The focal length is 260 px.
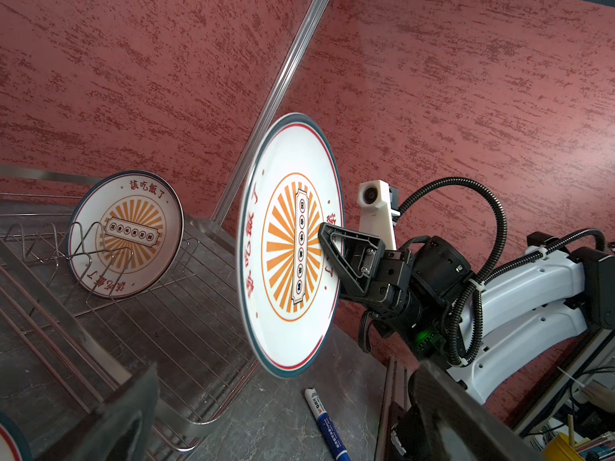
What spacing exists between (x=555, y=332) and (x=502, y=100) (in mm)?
564

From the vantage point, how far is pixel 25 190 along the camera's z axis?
0.46 metres

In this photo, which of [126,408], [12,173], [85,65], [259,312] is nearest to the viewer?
[126,408]

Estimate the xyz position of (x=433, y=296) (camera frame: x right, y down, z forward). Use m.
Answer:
(0.153, 0.076, 0.333)

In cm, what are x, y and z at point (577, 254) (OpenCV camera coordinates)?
(35.6, 3.0, 37.5)

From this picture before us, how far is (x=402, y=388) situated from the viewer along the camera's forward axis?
64.9 cm

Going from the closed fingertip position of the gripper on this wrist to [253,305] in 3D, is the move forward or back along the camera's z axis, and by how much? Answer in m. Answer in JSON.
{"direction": "forward", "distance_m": 0.056}

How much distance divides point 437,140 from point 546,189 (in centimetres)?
26.7

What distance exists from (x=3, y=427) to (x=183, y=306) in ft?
0.89

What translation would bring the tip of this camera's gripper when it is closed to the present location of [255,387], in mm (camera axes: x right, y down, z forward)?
(-72, 173, 295)

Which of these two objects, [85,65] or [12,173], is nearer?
[12,173]

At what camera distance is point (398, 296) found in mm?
268

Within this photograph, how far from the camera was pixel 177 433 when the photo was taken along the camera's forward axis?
0.585ft

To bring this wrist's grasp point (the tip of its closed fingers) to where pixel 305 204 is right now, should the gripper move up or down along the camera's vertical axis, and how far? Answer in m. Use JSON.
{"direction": "up", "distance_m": 0.071}

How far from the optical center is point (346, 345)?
0.68 meters

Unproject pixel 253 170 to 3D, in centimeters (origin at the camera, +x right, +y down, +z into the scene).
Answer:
(-3.0, -3.0, 14.0)

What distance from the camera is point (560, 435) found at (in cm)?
60.1

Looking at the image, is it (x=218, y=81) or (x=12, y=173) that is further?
(x=218, y=81)

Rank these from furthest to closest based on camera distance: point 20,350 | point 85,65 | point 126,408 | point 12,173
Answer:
1. point 85,65
2. point 12,173
3. point 20,350
4. point 126,408

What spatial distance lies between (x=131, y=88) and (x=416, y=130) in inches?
28.42

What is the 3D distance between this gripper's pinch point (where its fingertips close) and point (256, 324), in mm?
62

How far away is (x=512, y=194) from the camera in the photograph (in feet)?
2.26

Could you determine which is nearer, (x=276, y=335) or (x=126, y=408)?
(x=126, y=408)

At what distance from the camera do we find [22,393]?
0.728 ft

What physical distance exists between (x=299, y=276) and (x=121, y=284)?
282 millimetres

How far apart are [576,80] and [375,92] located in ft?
1.47

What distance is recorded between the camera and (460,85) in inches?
28.69
